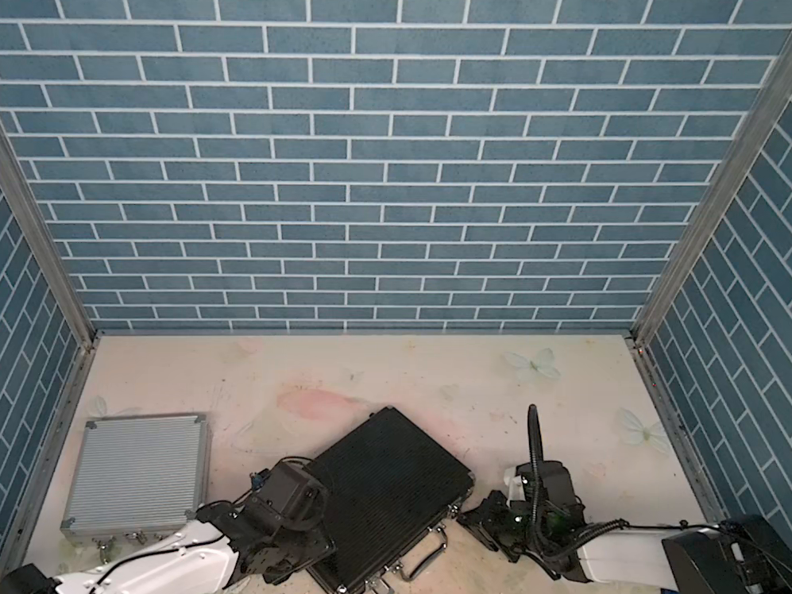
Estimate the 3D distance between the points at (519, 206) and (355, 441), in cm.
50.8
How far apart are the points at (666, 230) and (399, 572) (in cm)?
79.0
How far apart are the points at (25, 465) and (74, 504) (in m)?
0.210
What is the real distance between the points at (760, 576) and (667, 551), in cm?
9.1
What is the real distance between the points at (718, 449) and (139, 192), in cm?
111.5
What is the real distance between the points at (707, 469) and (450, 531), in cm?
52.2
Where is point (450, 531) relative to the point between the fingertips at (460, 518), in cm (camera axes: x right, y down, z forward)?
-1.7, 1.8, -1.0
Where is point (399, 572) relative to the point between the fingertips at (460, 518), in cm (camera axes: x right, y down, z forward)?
-10.6, 6.5, -7.3
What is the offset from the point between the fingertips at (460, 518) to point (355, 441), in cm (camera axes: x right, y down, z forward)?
-17.1, -12.4, 4.0
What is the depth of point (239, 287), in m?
1.183
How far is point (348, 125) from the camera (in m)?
0.925
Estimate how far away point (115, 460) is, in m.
0.970
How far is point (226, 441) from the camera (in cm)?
106.1
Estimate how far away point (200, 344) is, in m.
1.225
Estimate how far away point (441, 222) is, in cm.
106.0
